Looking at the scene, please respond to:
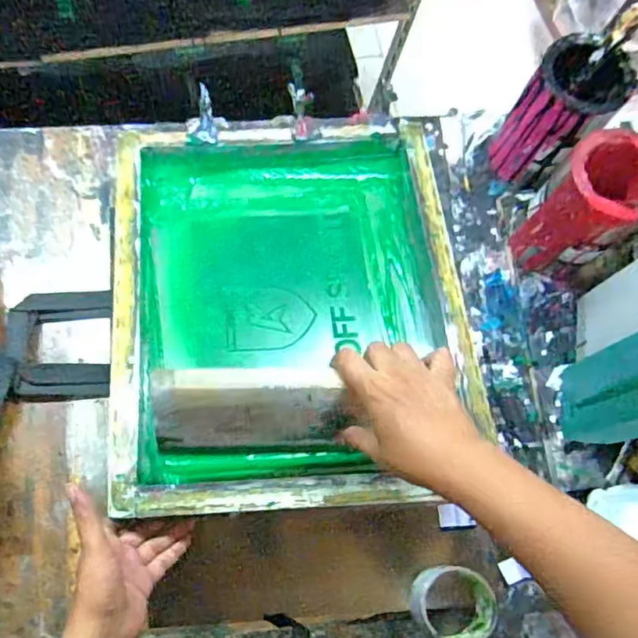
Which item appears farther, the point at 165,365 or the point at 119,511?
the point at 165,365

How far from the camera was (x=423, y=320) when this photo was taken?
0.68m

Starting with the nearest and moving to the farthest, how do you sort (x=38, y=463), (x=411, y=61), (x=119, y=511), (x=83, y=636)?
(x=83, y=636)
(x=119, y=511)
(x=38, y=463)
(x=411, y=61)

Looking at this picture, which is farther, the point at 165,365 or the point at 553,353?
the point at 553,353

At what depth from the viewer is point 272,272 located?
0.69 metres

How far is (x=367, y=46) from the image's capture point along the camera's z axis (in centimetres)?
202.1

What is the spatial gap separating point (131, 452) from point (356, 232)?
402 millimetres

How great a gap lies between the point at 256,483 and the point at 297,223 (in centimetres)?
35.2

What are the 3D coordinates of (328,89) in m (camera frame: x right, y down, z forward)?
(0.005, -0.292, 0.765)

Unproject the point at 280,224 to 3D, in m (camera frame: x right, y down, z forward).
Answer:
(-0.054, -0.117, 0.721)

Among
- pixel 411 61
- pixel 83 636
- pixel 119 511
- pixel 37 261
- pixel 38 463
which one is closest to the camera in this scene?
pixel 83 636

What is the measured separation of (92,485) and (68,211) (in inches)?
14.89

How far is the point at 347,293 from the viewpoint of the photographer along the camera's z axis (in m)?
0.69

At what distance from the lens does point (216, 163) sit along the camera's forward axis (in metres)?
0.73

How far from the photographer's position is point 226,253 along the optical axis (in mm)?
696

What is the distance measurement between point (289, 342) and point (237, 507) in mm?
220

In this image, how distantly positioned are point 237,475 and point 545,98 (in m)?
0.58

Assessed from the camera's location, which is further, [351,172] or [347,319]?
[351,172]

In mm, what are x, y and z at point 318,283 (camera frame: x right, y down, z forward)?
(-5, -41, 689)

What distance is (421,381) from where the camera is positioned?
17.86 inches

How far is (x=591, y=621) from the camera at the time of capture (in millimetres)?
357

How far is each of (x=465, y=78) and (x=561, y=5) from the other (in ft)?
1.84

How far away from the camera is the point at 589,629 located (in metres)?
0.36
